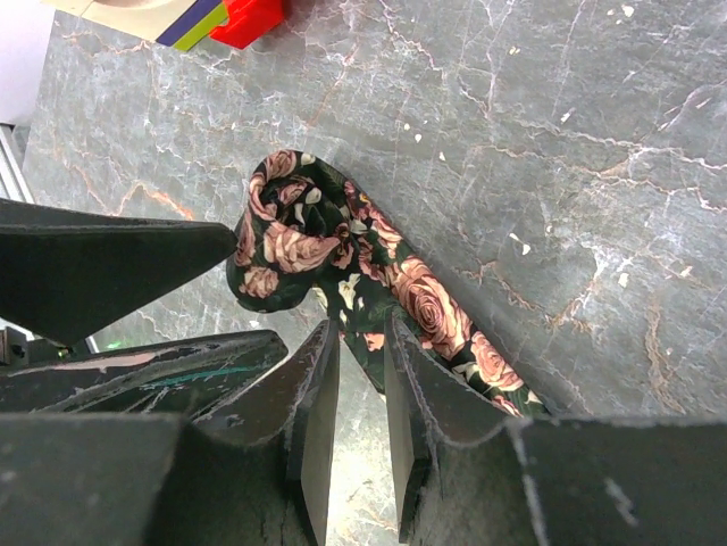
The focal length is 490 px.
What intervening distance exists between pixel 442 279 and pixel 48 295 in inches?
5.26

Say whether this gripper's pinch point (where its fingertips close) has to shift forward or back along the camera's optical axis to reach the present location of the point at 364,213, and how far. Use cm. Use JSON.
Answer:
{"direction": "forward", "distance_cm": 5.2}

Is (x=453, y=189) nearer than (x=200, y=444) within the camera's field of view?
No

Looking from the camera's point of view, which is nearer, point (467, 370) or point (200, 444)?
point (200, 444)

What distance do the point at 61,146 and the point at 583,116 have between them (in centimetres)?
43.6

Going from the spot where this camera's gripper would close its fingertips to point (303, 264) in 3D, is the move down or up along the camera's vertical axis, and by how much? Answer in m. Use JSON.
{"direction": "up", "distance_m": 0.020}

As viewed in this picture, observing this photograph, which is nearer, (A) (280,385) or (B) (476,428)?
(B) (476,428)

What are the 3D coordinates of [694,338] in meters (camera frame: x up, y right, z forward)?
(-0.018, 0.091, 0.134)

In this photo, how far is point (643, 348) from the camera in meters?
0.14

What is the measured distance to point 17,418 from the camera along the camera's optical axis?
0.03m

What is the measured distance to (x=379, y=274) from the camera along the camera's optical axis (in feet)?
0.64

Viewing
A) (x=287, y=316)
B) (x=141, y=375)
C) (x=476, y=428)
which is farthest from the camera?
(x=287, y=316)

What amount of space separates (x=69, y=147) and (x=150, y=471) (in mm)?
465

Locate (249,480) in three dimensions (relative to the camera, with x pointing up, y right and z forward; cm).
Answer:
(-2.0, -1.1, 4.8)

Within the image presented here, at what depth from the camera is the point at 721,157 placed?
129 mm

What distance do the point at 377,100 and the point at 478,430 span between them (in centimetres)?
16.2

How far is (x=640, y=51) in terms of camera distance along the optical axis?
0.458 ft

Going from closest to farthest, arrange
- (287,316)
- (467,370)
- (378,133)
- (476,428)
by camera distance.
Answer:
(476,428) < (467,370) < (378,133) < (287,316)

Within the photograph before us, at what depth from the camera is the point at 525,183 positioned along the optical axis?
163mm

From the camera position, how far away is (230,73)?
0.27 m

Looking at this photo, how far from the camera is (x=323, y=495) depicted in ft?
0.34

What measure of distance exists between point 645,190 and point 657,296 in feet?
0.10

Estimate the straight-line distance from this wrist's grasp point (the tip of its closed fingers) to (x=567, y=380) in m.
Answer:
0.07

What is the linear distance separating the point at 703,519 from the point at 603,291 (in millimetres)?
130

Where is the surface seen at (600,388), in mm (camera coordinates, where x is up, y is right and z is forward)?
(-36, 73, 150)

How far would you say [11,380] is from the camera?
0.11 meters

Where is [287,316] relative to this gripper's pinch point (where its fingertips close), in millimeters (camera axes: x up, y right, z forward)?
(-4, -36, 93)
